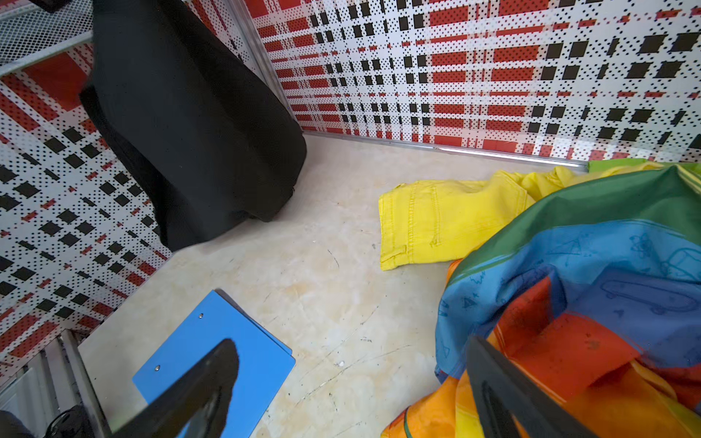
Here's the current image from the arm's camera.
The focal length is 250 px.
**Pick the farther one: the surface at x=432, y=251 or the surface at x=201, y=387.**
The surface at x=432, y=251 is deeper.

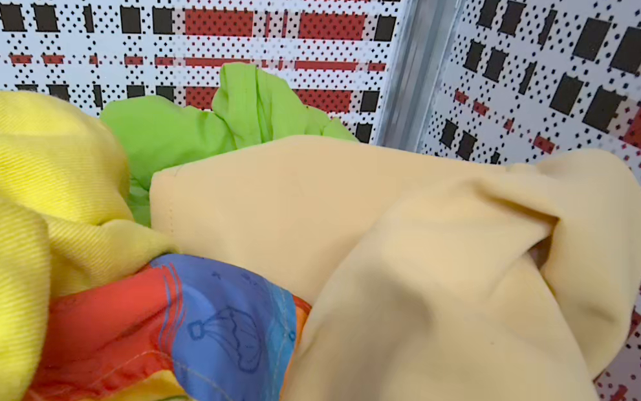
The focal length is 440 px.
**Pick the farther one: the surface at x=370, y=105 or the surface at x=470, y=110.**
The surface at x=370, y=105 is deeper.

